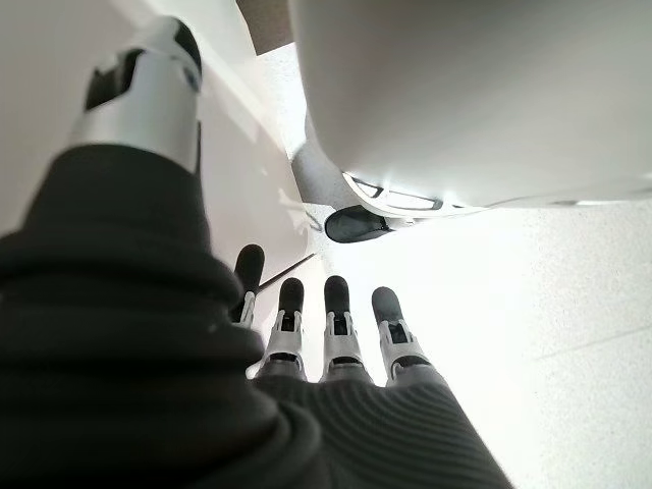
Estimate the camera's range to pixel (373, 229).
[A] 31.9cm [B] 53.0cm
Answer:
B
Distance of pixel (478, 325) relative to pixel (328, 194)?
[A] 33.8cm [B] 18.6cm
Answer:
A
How far does pixel (373, 229) sit from pixel (589, 217)?
[A] 22.3cm [B] 34.9cm
Answer:
B
what depth is pixel (328, 194) at
[A] 54.0cm [B] 26.7cm
Answer:
A
How far do you reckon pixel (532, 258) is from pixel (543, 426)?
[A] 28.5cm [B] 9.0cm [C] 16.0cm
Answer:
A
Could you estimate how far pixel (532, 258) is from the camera?
[A] 34.1cm [B] 54.2cm
Answer:
B
i need the depth for pixel (543, 426)
[A] 27.7cm [B] 55.2cm
Answer:
B
